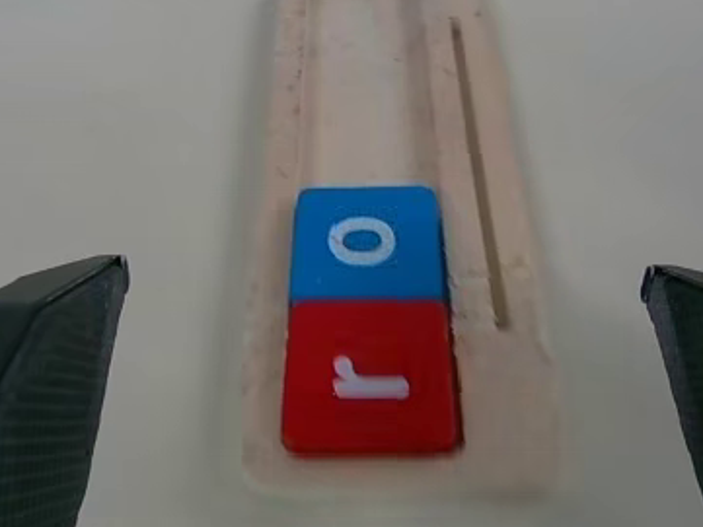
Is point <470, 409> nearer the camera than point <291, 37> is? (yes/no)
Yes.

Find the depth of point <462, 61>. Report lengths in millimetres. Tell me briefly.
Somewhere near 204 mm.

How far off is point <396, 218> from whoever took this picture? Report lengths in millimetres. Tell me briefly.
156 mm, roughly.

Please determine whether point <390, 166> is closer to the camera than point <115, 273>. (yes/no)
No.

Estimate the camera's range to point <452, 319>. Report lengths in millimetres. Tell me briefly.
About 148 mm.

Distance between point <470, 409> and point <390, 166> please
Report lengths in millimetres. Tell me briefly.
That's roughly 65 mm.

